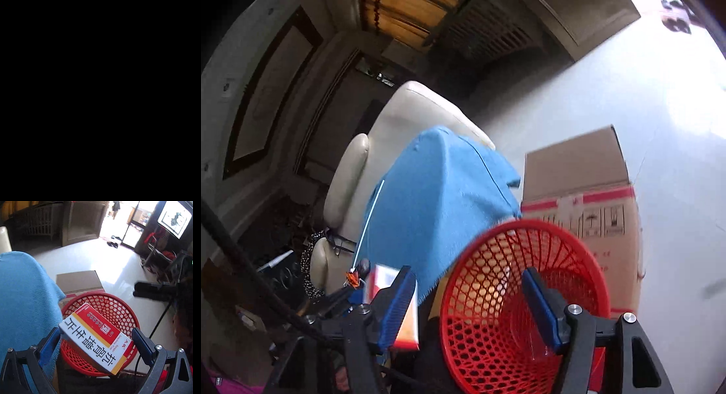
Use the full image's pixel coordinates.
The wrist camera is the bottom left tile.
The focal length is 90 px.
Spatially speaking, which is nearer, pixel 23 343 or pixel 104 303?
pixel 23 343

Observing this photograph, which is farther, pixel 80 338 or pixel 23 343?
pixel 23 343

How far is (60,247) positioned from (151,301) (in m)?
1.735

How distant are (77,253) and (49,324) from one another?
141.8 cm

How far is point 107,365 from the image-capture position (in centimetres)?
6.9

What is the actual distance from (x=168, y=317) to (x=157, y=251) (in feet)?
3.983

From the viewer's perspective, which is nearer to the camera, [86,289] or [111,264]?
[86,289]

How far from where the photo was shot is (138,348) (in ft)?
0.265

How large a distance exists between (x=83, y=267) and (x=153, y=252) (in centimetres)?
136.6

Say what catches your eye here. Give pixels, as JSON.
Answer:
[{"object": "red mesh basket", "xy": [110, 305]}]

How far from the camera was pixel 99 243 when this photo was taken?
5.596 feet

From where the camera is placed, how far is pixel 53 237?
135.1cm

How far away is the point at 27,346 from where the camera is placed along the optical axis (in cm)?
11.6

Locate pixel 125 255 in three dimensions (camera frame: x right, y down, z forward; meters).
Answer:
(0.597, -0.885, 1.684)

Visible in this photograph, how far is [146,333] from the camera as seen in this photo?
0.887m

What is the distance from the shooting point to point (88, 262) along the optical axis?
4.124 ft

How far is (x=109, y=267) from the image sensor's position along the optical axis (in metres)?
1.308

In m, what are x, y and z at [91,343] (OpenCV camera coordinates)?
(-0.005, 0.045, 0.080)
